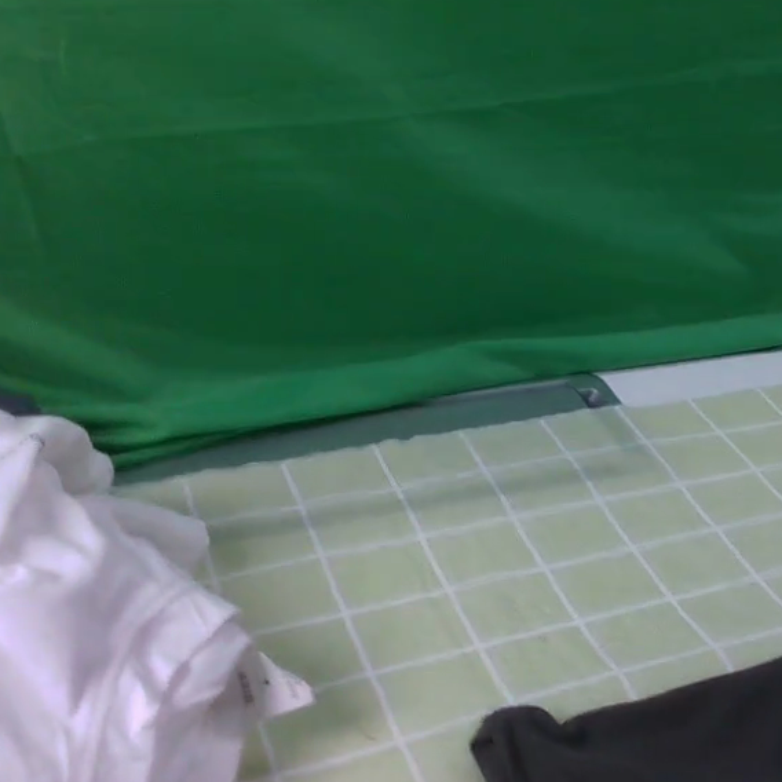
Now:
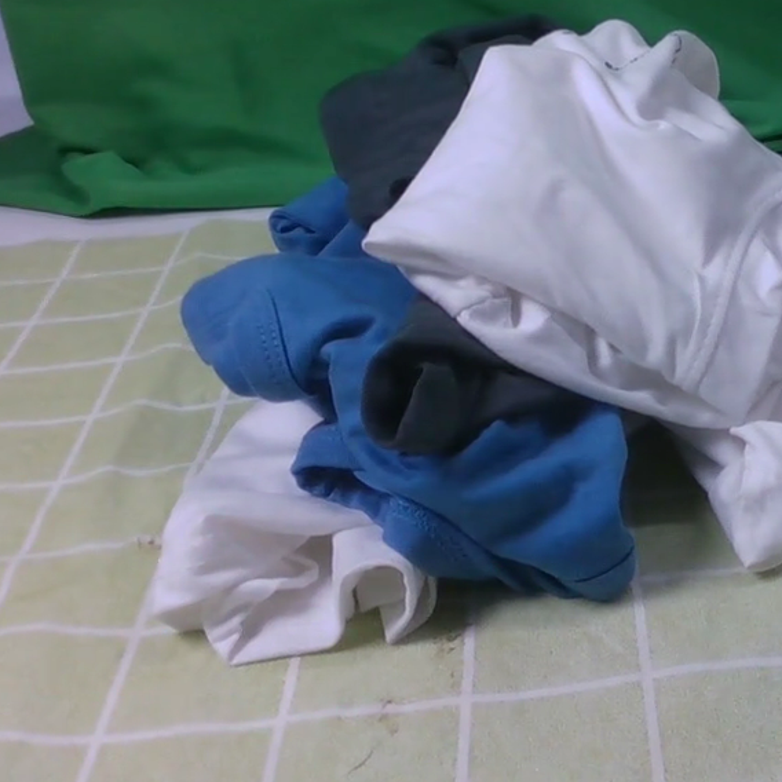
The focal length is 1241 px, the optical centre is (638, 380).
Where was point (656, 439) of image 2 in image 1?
out of view
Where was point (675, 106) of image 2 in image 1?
[36, 532]
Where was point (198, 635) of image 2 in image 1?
out of view
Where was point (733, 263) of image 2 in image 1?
[101, 707]
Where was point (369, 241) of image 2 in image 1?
out of view
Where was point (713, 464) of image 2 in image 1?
out of view
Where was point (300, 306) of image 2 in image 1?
out of view
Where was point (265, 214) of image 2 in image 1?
out of view
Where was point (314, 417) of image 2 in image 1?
out of view
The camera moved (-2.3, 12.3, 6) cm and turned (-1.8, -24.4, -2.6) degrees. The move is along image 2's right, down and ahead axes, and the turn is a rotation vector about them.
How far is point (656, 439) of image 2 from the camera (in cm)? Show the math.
Match in image 1: out of view, so can't triangulate
Depth by eye ≈ 40.9 cm
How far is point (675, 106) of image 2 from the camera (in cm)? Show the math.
Match in image 1: (36, 532)
Lens distortion: small
With the camera's turn undone = (36, 532) rotated by (1.8, 24.4, 2.6) degrees = (602, 465)
Disparity in y = 465 - 106 = 359 px
Pixels from centre = 465 - 380 = 85 px
Depth = (focal length · move down - pixels from centre · move ahead) / disparity = (1241 · 12.3 - 85 · 6) / 359 = (15264.3 - 510) / 359 = 14754.3 / 359 = 41.1 cm
